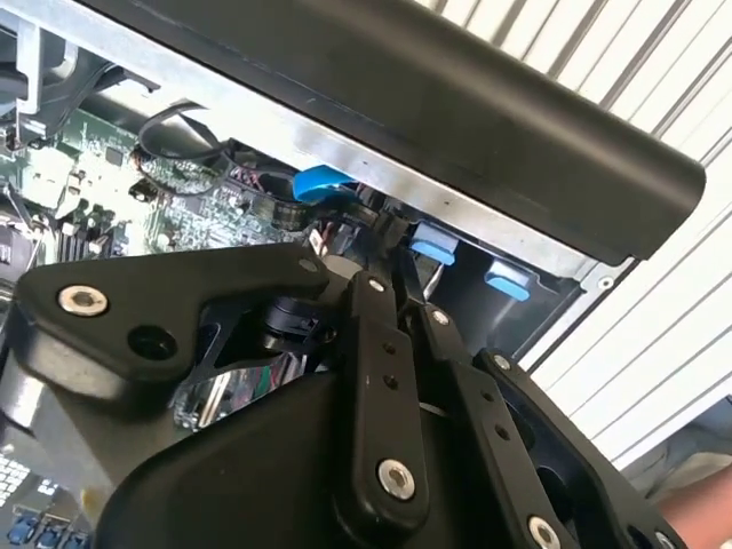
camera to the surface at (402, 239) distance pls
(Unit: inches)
6.3 in from the camera.
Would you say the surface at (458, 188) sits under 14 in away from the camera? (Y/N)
Y.
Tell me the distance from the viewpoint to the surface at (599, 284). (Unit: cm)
It's roughly 15.2 cm from the lens.
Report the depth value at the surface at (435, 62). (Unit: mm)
Somewhere near 124 mm.
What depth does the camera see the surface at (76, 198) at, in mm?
The camera is 324 mm from the surface at (76, 198).
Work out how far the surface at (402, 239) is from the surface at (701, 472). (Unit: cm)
~81.5 cm
